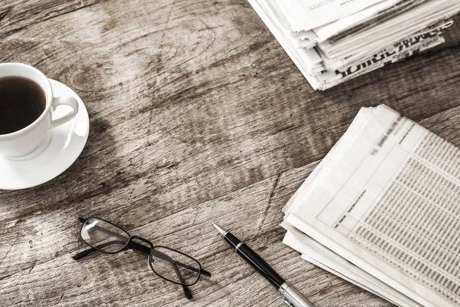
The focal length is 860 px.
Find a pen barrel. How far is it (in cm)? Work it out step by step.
Pixel: (260, 265)
Edges: (239, 245), (280, 285)
Size in pixels = sqrt((280 - 239)^2 + (285 - 245)^2) = 57 px
Real size ≈ 5.4 cm
Depth = focal length * real size / size in pixels = 860 * 5.4 / 57 = 81.5 cm
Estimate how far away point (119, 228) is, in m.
0.817
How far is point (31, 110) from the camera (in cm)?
79.9
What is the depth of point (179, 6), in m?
0.934
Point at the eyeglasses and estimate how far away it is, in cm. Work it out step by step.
Pixel: (156, 254)
Edges: (81, 228), (210, 275)
Size in pixels = sqrt((210 - 81)^2 + (275 - 228)^2) = 137 px
Real size ≈ 12.9 cm
Depth = focal length * real size / size in pixels = 860 * 12.9 / 137 = 81.0 cm
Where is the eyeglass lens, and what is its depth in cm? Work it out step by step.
Pixel: (175, 265)
Edges: (150, 254), (198, 277)
Size in pixels = sqrt((198 - 150)^2 + (277 - 254)^2) = 53 px
Real size ≈ 5.0 cm
Depth = focal length * real size / size in pixels = 860 * 5.0 / 53 = 81.1 cm
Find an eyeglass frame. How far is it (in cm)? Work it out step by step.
Pixel: (141, 250)
Edges: (80, 230), (210, 276)
Size in pixels = sqrt((210 - 80)^2 + (276 - 230)^2) = 138 px
Real size ≈ 13.1 cm
Depth = focal length * real size / size in pixels = 860 * 13.1 / 138 = 81.6 cm
